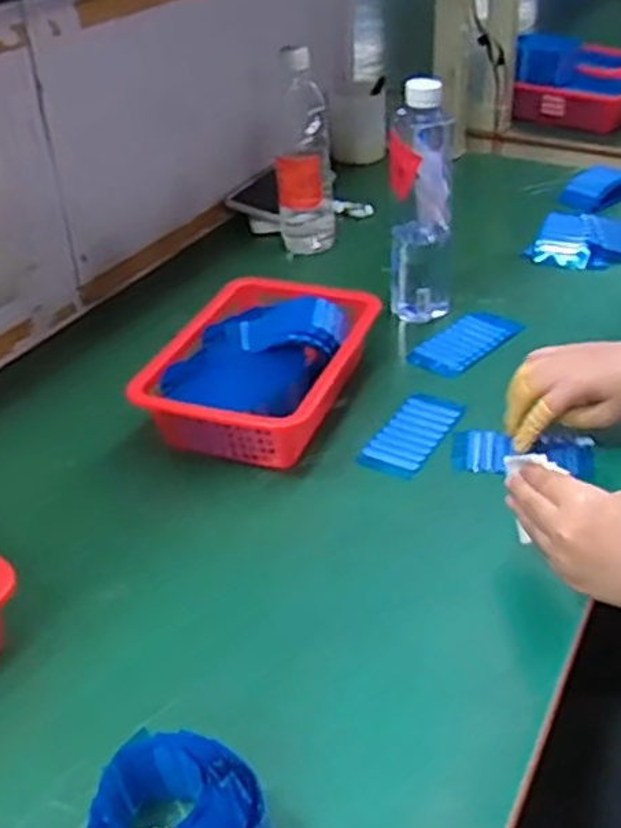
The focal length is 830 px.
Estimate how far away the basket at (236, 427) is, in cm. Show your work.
Edge pixels: (125, 396), (381, 304)
Physical size: about 24.5 cm
Size in pixels = sqrt((381 - 125)^2 + (396 - 304)^2) = 272 px
Depth = focal length * physical size / size in pixels = 830 * 24.5 / 272 = 74.8 cm
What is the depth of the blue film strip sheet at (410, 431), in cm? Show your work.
Edge pixels: (438, 398), (381, 470)
Physical size: about 8.1 cm
Size in pixels = sqrt((438 - 381)^2 + (470 - 398)^2) = 92 px
Depth = focal length * physical size / size in pixels = 830 * 8.1 / 92 = 73.1 cm
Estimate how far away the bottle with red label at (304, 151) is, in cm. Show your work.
Edge pixels: (292, 46), (310, 254)
Physical size: about 24.5 cm
Size in pixels = sqrt((310 - 292)^2 + (254 - 46)^2) = 209 px
Depth = focal length * physical size / size in pixels = 830 * 24.5 / 209 = 97.3 cm
